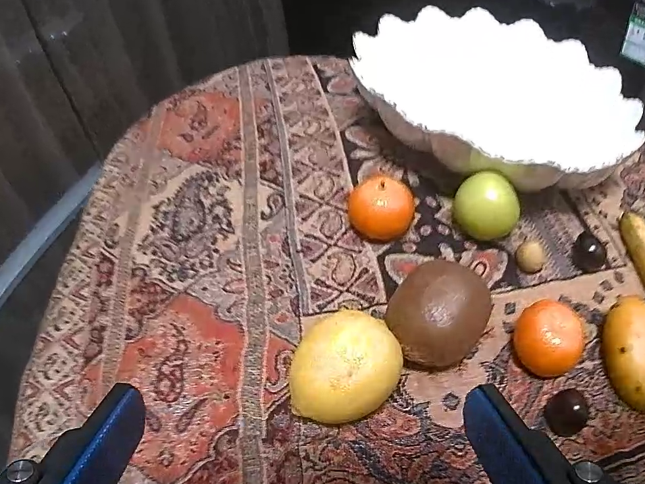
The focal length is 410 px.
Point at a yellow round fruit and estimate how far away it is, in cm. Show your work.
Pixel: (347, 362)
Endpoints: (327, 423), (364, 312)
Size in pixels = sqrt((364 - 327)^2 + (423 - 312)^2) = 117 px
True size: about 5.9 cm
Depth = focal length * true size / size in pixels = 410 * 5.9 / 117 = 20.7 cm
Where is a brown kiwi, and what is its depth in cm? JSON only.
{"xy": [438, 315], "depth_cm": 20.3}
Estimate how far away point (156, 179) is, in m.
0.36
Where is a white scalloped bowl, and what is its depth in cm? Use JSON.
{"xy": [478, 91], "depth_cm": 37.5}
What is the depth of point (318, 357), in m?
0.19
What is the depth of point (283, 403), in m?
0.23
